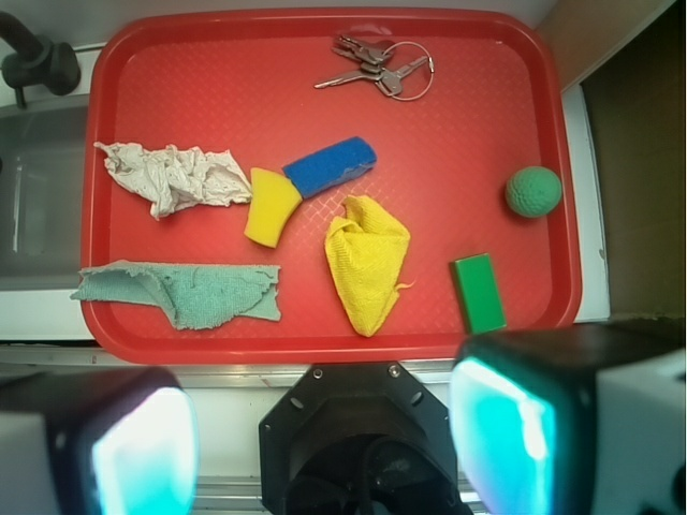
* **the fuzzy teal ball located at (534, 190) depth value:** 27.1 centimetres
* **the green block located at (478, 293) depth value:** 28.6 centimetres
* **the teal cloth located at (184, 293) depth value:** 28.5 centimetres
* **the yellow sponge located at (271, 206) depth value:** 27.6 centimetres
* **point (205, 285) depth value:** 28.6 centimetres
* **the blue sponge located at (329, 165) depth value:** 28.2 centimetres
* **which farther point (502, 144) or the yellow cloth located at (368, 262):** point (502, 144)
